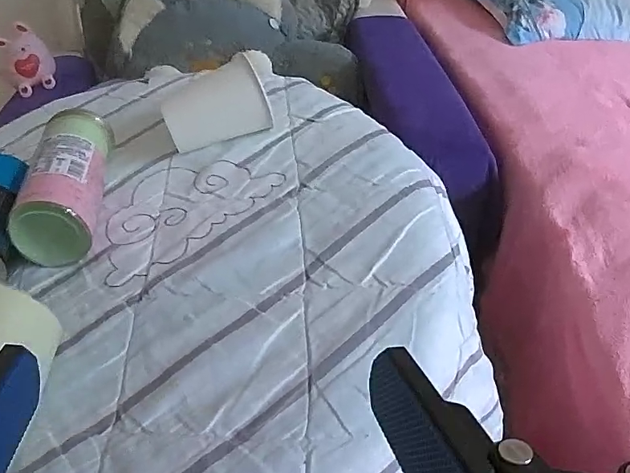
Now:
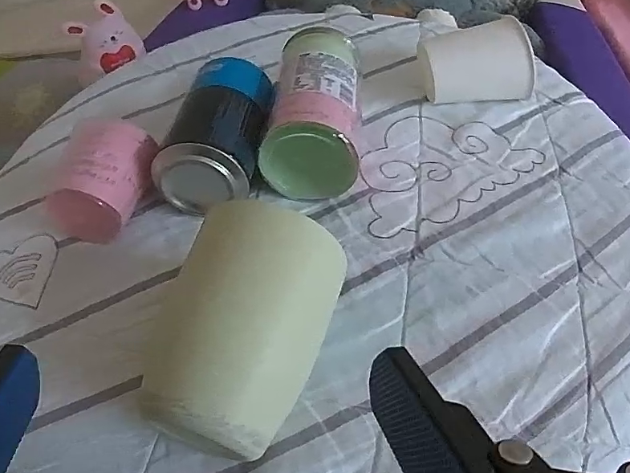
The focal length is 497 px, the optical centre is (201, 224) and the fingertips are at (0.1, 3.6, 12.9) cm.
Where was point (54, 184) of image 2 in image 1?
out of view
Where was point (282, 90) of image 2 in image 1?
[24, 177]
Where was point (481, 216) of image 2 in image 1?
[207, 249]
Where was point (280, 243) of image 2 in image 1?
out of view
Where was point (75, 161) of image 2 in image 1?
out of view
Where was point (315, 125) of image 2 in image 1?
[40, 203]
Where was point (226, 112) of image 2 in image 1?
out of view
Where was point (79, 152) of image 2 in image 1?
out of view
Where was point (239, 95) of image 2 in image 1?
out of view
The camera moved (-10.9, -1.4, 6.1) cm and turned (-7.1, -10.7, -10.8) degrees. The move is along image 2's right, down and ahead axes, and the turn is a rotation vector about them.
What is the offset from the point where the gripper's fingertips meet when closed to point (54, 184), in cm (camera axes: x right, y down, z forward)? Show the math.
Same point in image 1: out of view, so can't triangulate
Depth by eye ≈ 31.7 cm
Right of the camera ≈ -9.7 cm
Down from the camera ≈ -2.6 cm
Offset = (right, down, depth) - fingertips = (-9.7, -2.6, 31.7) - (0.1, 3.6, 12.9) = (-9.8, -6.2, 18.8) cm
Would the fingertips close on that exact spot? no
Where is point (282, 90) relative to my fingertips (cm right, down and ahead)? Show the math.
Same point in image 1: (24, 177)
Lens distortion: too large to triangulate
Depth by eye ≈ 32.2 cm
Right of the camera ≈ 5.4 cm
Down from the camera ≈ -9.0 cm
Offset = (right, down, depth) - fingertips = (5.4, -9.0, 32.2) - (0.1, 3.6, 12.9) = (5.3, -12.6, 19.3) cm
Would the fingertips close on that exact spot? no
